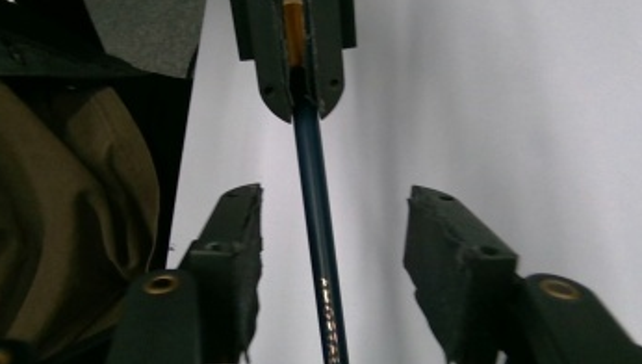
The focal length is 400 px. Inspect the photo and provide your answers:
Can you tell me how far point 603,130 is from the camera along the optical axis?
0.716ft

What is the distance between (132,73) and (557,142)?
364 mm

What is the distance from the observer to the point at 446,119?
223mm

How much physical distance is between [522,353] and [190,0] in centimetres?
120.0

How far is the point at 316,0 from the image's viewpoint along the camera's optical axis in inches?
4.00

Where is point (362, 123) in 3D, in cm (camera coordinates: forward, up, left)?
(22.3, 3.2, -2.2)

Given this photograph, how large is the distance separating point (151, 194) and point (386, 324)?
21.3 centimetres

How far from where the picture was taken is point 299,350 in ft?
0.591

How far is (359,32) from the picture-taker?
0.248 meters

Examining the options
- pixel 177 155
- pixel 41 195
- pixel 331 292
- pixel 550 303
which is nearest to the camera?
pixel 550 303

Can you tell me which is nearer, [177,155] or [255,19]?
[255,19]

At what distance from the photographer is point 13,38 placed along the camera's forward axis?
30.0 centimetres

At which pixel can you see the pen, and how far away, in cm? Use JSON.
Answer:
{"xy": [320, 242], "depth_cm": 10.3}

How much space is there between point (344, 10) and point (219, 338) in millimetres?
90

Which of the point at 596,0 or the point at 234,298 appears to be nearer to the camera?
the point at 234,298

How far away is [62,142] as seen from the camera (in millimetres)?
297

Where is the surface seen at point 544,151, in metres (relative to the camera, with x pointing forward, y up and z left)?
(0.215, 0.016, -0.115)

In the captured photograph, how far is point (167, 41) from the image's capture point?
1032 millimetres

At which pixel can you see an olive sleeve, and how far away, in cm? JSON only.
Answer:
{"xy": [23, 205], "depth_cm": 26.6}
